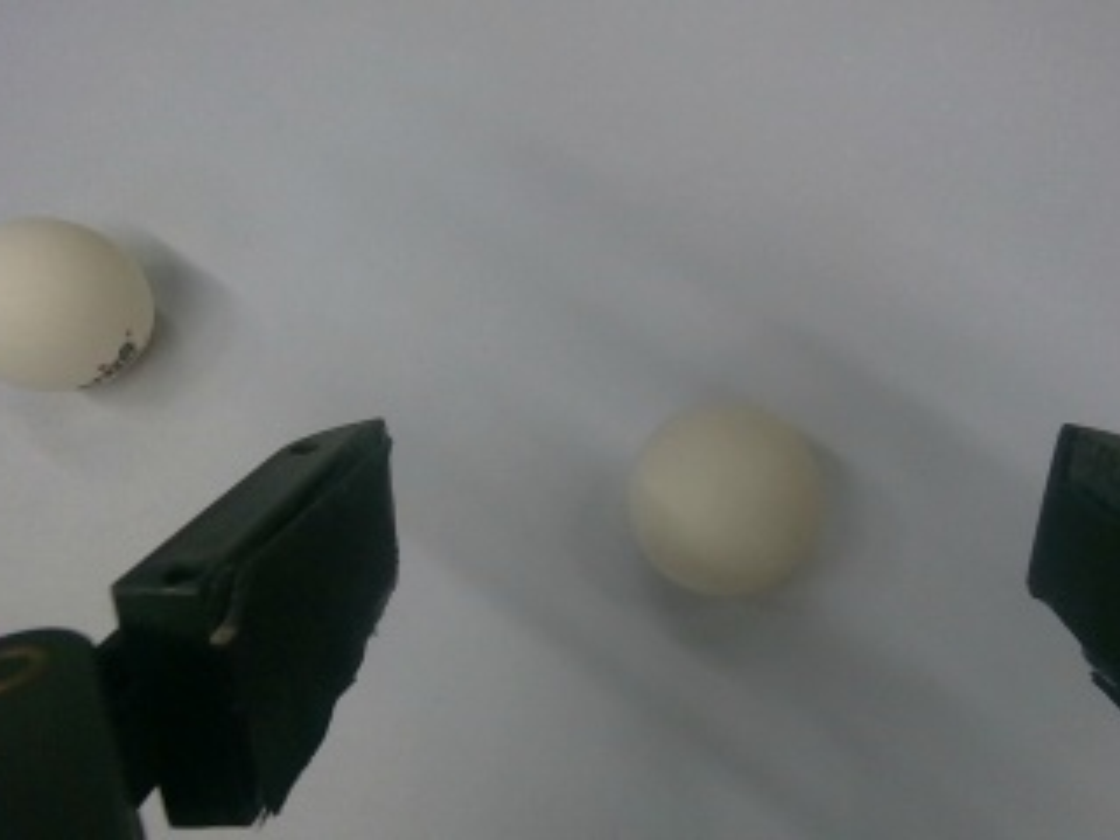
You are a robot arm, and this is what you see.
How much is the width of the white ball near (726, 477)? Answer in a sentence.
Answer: The real width of the white ball near (726, 477) is roughly 1.5 inches.
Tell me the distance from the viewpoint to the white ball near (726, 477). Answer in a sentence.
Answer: The camera sees the white ball near (726, 477) at a depth of 5.7 inches.
